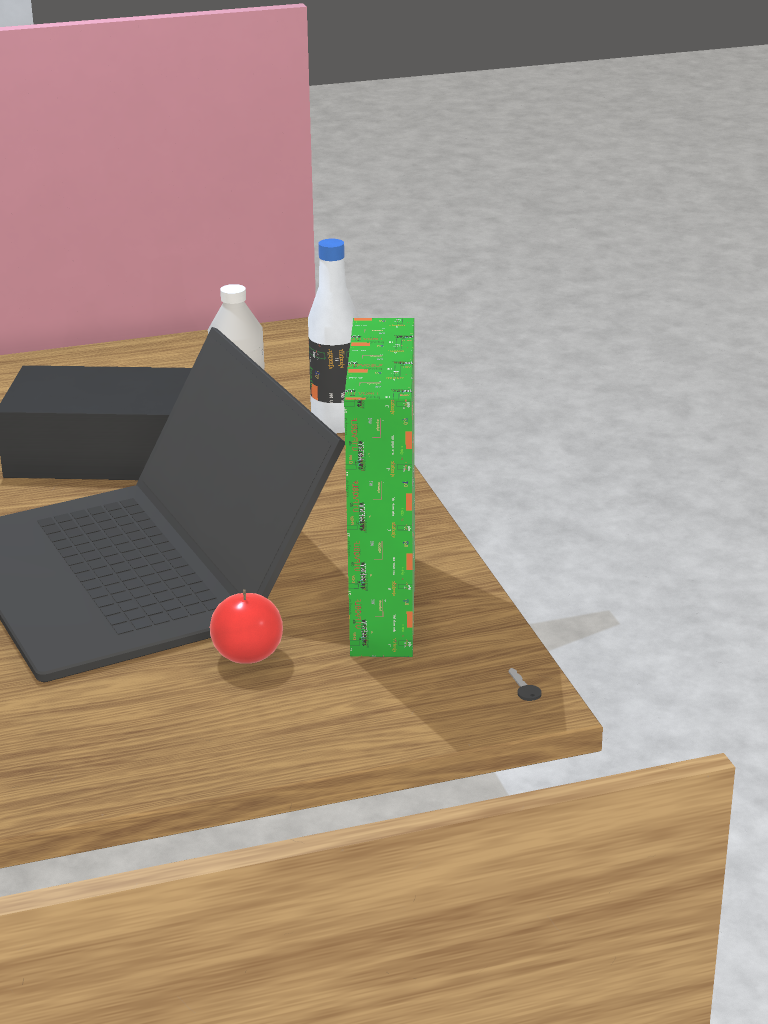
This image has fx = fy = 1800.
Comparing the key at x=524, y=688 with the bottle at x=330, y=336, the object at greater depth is the bottle.
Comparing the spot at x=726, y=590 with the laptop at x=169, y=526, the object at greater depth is the spot at x=726, y=590.
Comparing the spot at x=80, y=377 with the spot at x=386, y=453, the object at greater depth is the spot at x=80, y=377.
